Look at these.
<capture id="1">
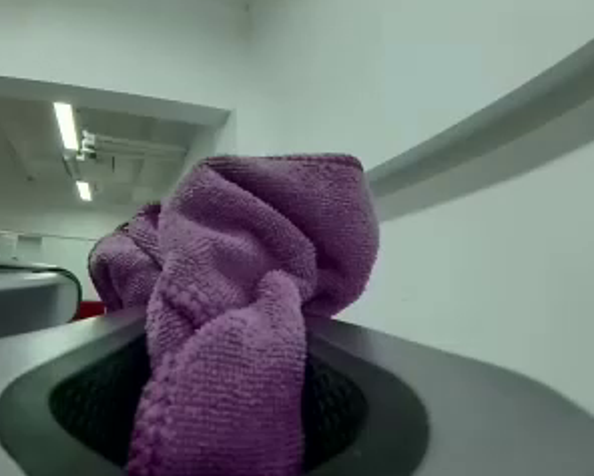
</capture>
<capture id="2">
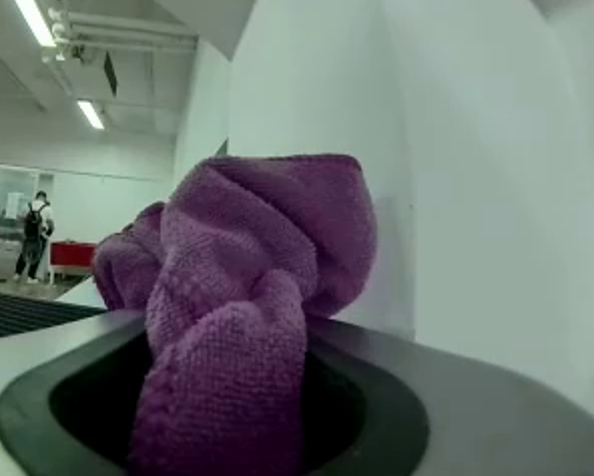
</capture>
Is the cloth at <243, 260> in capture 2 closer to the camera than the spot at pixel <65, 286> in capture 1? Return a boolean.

true

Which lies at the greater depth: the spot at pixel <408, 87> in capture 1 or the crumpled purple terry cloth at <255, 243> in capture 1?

the spot at pixel <408, 87> in capture 1

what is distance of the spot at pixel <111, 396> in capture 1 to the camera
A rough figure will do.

7cm

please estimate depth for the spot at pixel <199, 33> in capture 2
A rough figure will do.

45cm

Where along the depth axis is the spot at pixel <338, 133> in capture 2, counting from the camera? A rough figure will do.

17cm

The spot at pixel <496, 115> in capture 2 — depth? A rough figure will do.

14cm

